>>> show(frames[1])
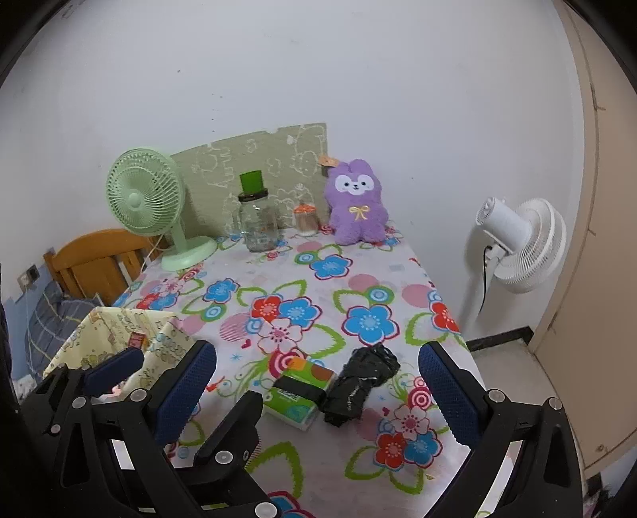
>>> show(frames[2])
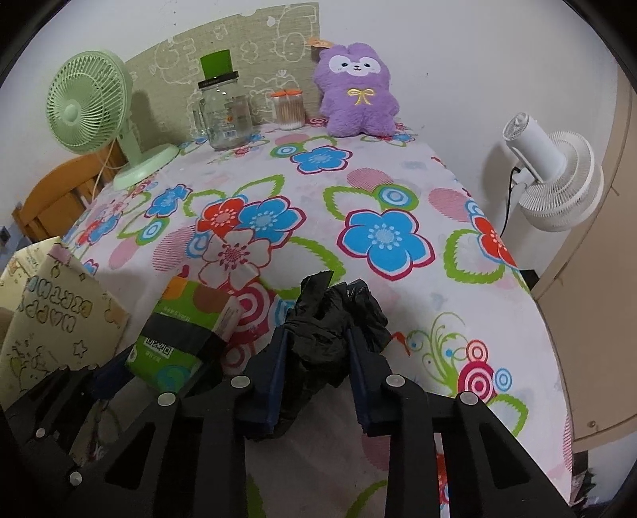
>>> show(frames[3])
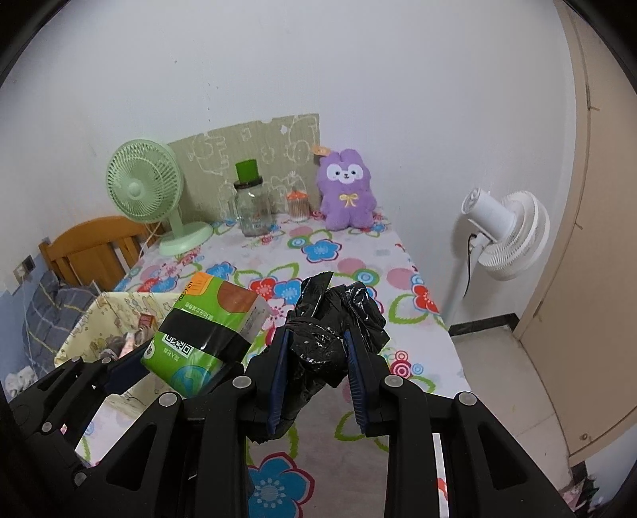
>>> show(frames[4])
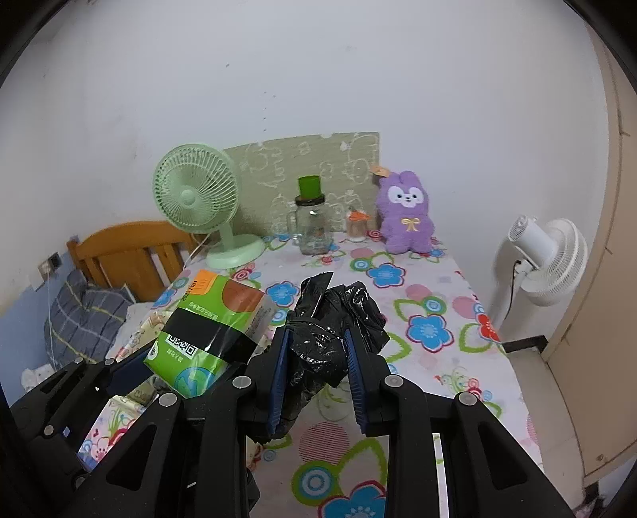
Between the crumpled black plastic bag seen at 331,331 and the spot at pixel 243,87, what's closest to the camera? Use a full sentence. Between the crumpled black plastic bag seen at 331,331 and the spot at pixel 243,87, the one that comes first in depth is the crumpled black plastic bag seen at 331,331.
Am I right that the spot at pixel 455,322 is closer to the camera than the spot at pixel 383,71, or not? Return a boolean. True
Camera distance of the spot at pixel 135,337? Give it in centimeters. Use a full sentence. The camera depth at the spot at pixel 135,337 is 27.1 cm.
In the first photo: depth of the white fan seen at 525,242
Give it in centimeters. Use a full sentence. The white fan seen at 525,242 sits 47.7 cm from the camera.
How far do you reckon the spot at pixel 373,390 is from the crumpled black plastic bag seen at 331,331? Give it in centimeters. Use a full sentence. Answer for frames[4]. The spot at pixel 373,390 and the crumpled black plastic bag seen at 331,331 sit about 4.5 cm from each other.
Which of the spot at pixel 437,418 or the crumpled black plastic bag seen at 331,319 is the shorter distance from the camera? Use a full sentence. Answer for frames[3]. For the spot at pixel 437,418 versus the crumpled black plastic bag seen at 331,319, closer to the camera is the spot at pixel 437,418.
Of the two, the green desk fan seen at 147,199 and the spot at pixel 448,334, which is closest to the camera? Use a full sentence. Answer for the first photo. Of the green desk fan seen at 147,199 and the spot at pixel 448,334, the camera is closer to the spot at pixel 448,334.
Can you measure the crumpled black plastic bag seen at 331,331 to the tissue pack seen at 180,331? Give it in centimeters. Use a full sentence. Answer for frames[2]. Between the crumpled black plastic bag seen at 331,331 and the tissue pack seen at 180,331, the distance is 8.6 cm.
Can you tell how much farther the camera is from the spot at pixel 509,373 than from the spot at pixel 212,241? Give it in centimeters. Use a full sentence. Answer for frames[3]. The front-to-back separation from the spot at pixel 212,241 back to the spot at pixel 509,373 is 25.8 cm.
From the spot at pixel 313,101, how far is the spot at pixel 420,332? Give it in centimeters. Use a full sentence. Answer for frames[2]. The vector from the spot at pixel 313,101 to the spot at pixel 420,332 has a length of 50.9 cm.
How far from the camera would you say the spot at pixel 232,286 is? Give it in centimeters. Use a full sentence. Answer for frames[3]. In camera coordinates, the spot at pixel 232,286 has a depth of 13.9 cm.
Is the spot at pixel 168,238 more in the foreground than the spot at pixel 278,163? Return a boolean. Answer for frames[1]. False
